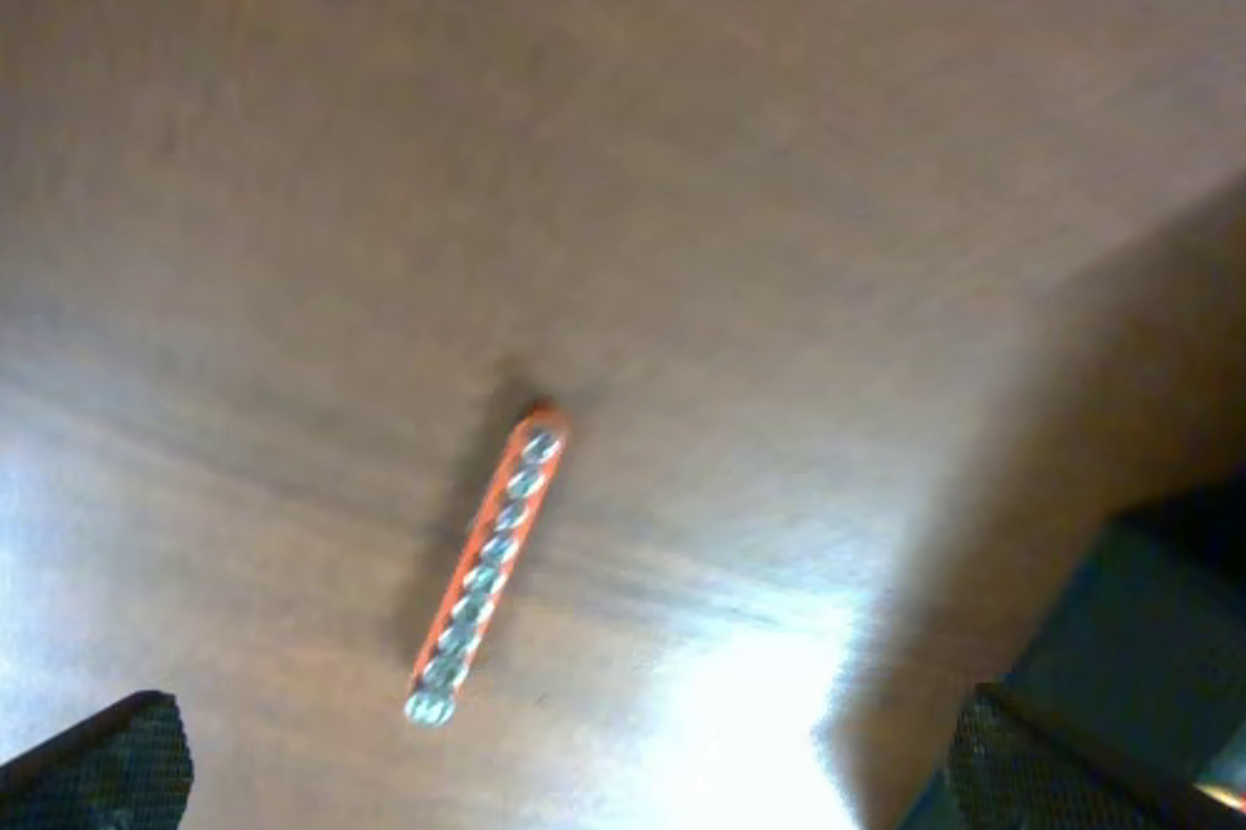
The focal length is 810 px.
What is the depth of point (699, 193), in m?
0.246
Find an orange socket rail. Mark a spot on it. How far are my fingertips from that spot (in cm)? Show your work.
Where the fingertips would meet: at (567, 731), depth ~ 9.5 cm
Orange socket rail: at (537, 442), depth ~ 25.9 cm
Ahead = object depth - fingertip depth = 25.9 - 9.5 = 16.4 cm
Right of the fingertips ~ -1.1 cm
Down from the fingertips ~ -3.5 cm
Distance = sqrt(ahead**2 + right**2 + down**2) = sqrt(16.4**2 + (-1.1)**2 + (-3.5)**2) = 16.8 cm
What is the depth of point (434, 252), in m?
0.248
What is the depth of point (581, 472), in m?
0.278
